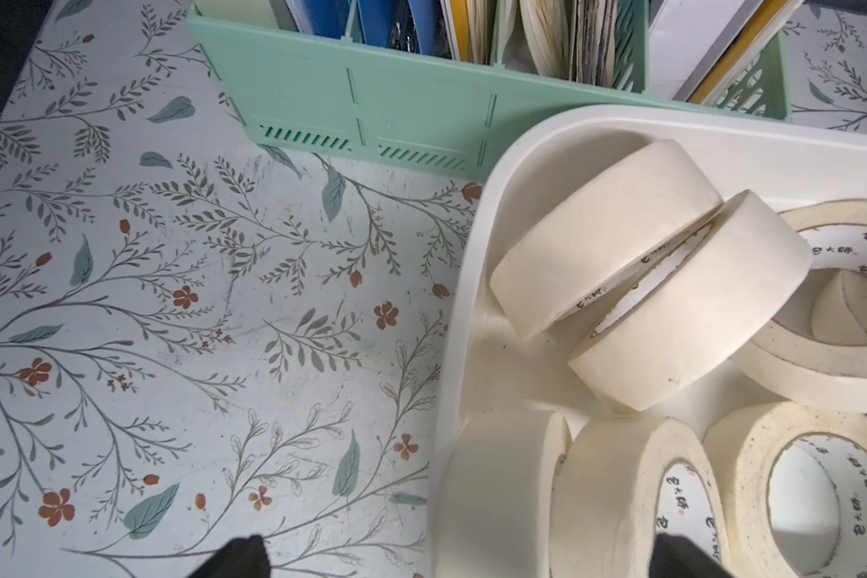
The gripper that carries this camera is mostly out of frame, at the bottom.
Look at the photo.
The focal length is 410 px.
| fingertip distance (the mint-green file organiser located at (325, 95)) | 24.1 centimeters |
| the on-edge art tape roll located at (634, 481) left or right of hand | Right |
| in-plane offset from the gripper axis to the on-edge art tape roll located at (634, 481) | 7.2 centimeters to the right and 3.7 centimeters down |
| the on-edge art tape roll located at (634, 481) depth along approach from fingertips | 5.6 centimeters |
